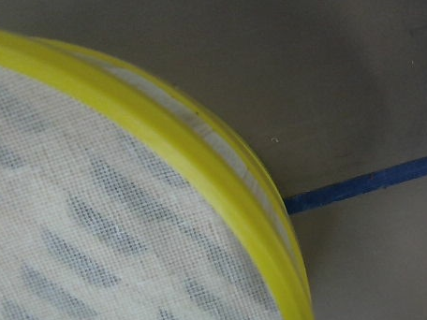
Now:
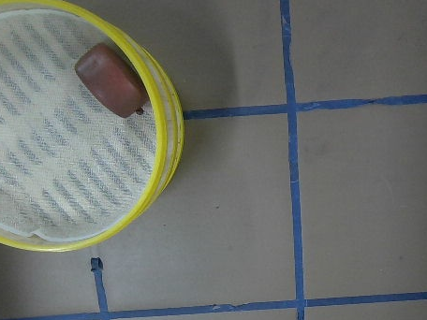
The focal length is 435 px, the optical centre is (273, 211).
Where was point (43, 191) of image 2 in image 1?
out of view
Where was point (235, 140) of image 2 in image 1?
[399, 231]
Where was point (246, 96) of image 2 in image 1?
[411, 141]
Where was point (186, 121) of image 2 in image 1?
[295, 216]
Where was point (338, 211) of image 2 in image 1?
out of view
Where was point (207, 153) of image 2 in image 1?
[346, 267]
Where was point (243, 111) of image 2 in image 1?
[408, 172]
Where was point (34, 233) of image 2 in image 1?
out of view
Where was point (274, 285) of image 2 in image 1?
out of view
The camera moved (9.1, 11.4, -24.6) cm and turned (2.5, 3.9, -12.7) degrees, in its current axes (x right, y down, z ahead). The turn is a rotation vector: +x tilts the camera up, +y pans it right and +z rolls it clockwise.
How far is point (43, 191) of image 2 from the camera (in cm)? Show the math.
Match in image 1: out of view, so can't triangulate
Depth by eye ~ 43.8 cm
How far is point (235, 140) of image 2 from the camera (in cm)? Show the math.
Match in image 1: (399, 231)
Lens distortion: small
Without the rotation = (399, 231) rotated by (-2.5, -3.9, 12.7) degrees = (359, 273)
Disparity in y = 273 - 140 = 133 px
Pixels from centre = 273 - 211 = 62 px
Depth = (focal length * move down - pixels from centre * move ahead) / disparity = (435 * 11.4 - 62 * (-24.6)) / 133 = (4959 - (-1525.2)) / 133 = 6484.2 / 133 = 48.8 cm
